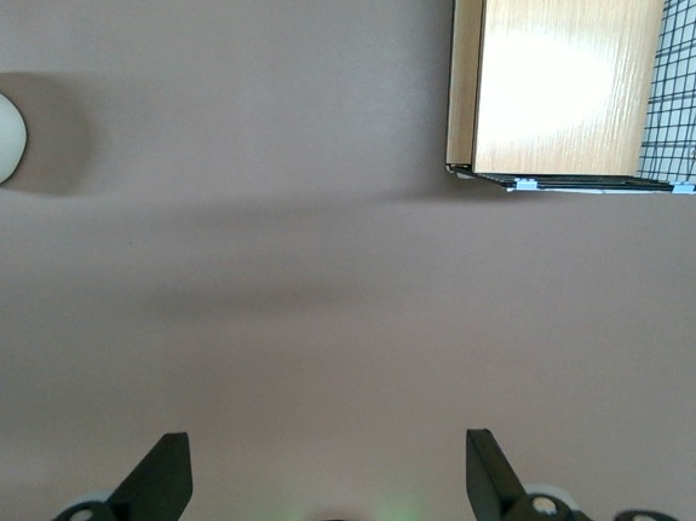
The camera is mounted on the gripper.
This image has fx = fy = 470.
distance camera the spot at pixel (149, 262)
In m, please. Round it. 0.62 m.
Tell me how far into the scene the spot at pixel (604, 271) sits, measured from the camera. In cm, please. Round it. 61 cm.
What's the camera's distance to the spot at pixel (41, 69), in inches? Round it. 22 in.
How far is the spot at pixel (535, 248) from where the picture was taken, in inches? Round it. 24 in.
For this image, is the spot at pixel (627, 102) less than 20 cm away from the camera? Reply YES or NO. NO.
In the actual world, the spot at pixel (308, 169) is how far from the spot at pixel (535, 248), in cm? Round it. 31 cm.
